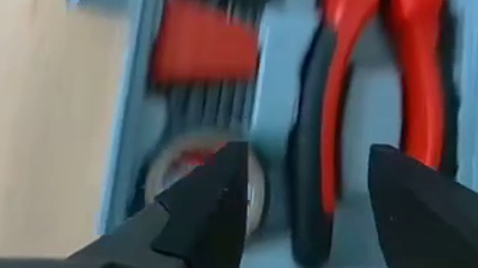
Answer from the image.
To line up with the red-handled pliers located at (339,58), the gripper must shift right.
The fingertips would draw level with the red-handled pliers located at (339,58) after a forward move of 6.1 cm.
